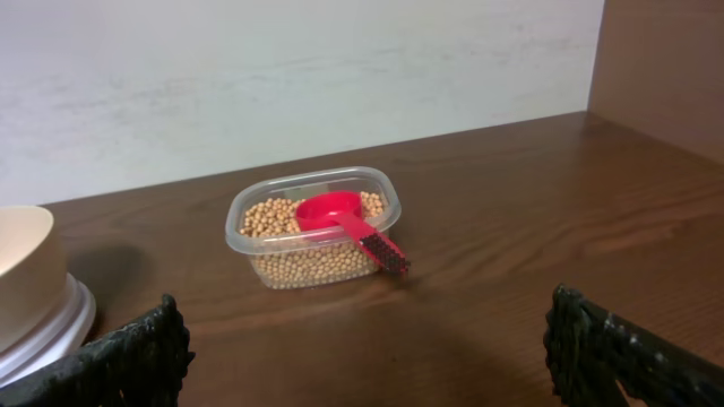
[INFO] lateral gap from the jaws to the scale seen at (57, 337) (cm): 24.6 to the left
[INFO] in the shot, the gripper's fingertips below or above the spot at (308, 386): above
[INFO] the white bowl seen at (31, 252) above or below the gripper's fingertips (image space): above
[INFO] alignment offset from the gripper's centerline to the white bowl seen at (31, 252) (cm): 24.1 to the left, 7.4 down
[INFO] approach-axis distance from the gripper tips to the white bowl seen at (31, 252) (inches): 6.0
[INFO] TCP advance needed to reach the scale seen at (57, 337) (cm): 15.0
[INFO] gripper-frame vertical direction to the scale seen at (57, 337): down
